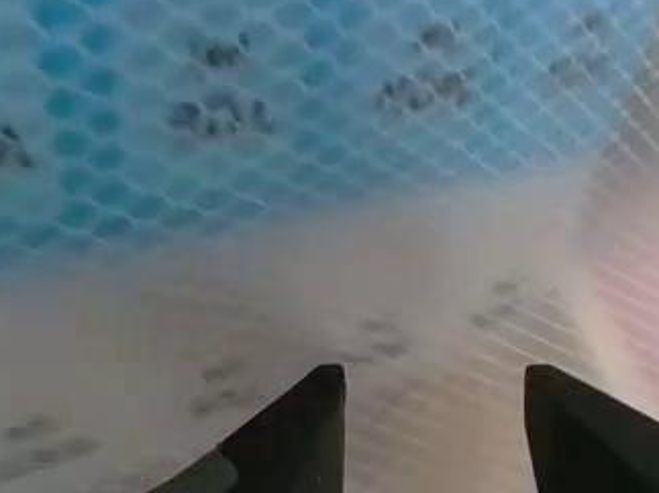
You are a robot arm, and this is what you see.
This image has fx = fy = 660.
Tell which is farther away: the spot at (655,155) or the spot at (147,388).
The spot at (655,155)

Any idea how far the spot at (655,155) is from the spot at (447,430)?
~0.077 m

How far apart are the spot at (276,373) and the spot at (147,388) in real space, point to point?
~0.021 m

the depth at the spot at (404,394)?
~0.117 m

